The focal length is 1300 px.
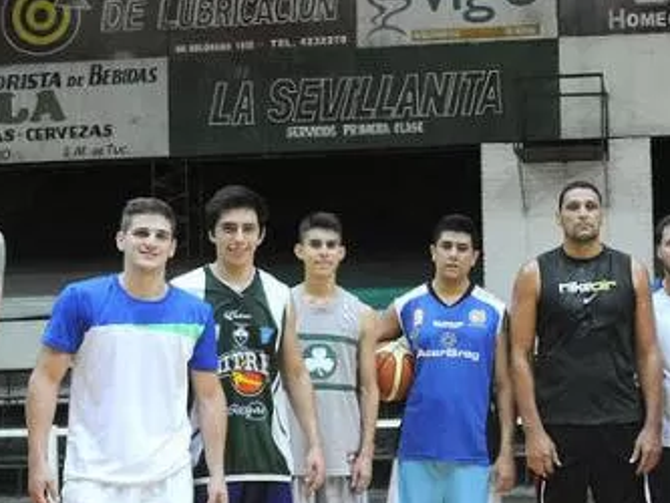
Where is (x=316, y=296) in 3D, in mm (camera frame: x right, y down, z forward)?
(-65, 183, 5291)

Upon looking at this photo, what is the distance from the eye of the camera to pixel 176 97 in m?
15.1

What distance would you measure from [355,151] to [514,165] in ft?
5.85

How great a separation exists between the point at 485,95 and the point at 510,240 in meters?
1.60

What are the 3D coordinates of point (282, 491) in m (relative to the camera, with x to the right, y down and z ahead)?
(-0.18, 0.84, 4.59)

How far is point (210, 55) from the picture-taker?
15.0m

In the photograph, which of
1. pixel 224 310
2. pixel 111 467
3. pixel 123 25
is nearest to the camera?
pixel 111 467

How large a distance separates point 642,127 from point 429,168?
13.3 feet

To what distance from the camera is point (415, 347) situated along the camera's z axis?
526 centimetres

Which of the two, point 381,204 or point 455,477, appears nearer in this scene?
point 455,477

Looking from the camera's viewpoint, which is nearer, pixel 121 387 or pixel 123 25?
pixel 121 387

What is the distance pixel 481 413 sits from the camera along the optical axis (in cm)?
516

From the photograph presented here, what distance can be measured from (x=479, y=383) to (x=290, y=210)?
12.6 meters

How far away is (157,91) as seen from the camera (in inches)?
597

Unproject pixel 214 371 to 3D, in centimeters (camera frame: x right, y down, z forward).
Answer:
(-37, 38, 423)

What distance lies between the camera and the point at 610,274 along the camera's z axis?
5.05 meters

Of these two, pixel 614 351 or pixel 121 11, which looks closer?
pixel 614 351

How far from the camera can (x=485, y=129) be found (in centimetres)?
1430

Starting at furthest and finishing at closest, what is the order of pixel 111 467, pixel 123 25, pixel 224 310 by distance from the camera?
pixel 123 25, pixel 224 310, pixel 111 467

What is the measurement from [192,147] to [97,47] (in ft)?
4.99

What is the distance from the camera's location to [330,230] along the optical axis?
17.0 feet

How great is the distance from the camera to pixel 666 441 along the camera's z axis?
16.8ft

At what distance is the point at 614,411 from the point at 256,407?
1.40 meters
